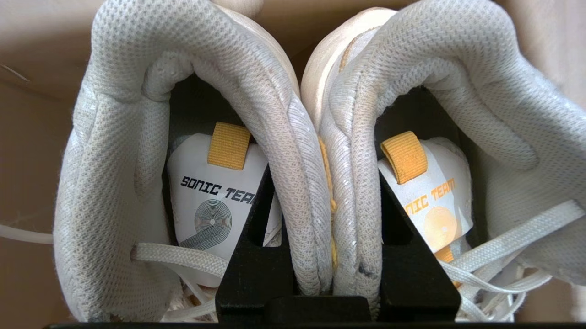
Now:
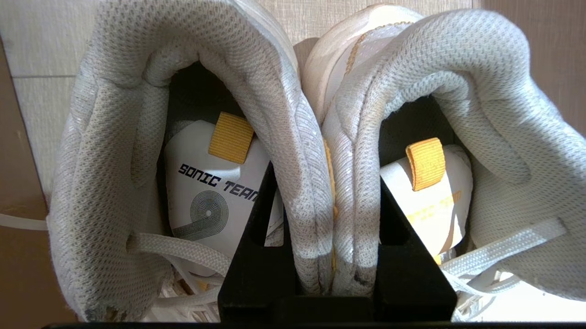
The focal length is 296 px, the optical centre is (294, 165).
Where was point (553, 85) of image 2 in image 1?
out of view
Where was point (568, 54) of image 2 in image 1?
out of view
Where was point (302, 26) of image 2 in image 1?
out of view
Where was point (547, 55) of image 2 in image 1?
out of view
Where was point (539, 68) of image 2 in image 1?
out of view
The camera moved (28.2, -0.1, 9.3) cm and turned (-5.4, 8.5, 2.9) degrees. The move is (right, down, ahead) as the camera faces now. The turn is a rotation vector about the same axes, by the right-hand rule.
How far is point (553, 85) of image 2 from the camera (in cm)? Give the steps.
In image 1: out of view, so can't triangulate
Estimated depth ≈ 28.1 cm
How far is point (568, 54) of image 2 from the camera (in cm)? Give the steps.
In image 1: out of view, so can't triangulate
Estimated depth ≈ 28.2 cm
